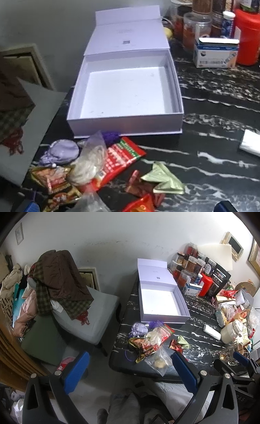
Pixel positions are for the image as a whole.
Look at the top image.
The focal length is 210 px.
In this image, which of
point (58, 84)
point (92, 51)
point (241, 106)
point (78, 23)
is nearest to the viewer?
point (241, 106)

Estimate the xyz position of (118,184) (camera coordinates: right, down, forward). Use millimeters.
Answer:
(-20, 135, 349)

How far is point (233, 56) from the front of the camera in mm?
517

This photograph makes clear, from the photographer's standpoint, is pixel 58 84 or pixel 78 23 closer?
pixel 78 23

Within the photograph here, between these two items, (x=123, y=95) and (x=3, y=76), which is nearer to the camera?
(x=123, y=95)

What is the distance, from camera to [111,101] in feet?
1.59

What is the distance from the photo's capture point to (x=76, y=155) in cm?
37.6

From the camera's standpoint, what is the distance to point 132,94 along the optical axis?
1.621ft

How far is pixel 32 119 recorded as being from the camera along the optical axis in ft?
2.88

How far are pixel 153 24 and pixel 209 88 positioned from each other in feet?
0.94

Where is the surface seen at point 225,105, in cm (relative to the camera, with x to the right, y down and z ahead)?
(21.9, -0.8, 45.3)

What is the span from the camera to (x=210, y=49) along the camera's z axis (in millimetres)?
507

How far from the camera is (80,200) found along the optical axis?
302 millimetres

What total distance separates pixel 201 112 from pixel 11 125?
2.613 ft

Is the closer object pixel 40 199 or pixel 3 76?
pixel 40 199

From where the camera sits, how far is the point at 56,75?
3.659 ft

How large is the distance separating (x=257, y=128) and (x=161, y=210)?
27.8 cm

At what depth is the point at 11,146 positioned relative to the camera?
30.66 inches

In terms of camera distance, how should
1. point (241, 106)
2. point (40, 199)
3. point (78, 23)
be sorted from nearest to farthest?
point (40, 199) → point (241, 106) → point (78, 23)

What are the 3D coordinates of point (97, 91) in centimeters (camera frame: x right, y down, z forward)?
(-8.0, -3.7, 51.4)

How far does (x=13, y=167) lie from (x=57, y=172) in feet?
1.76

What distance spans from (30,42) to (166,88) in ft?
2.70

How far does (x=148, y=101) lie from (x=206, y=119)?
5.31 inches
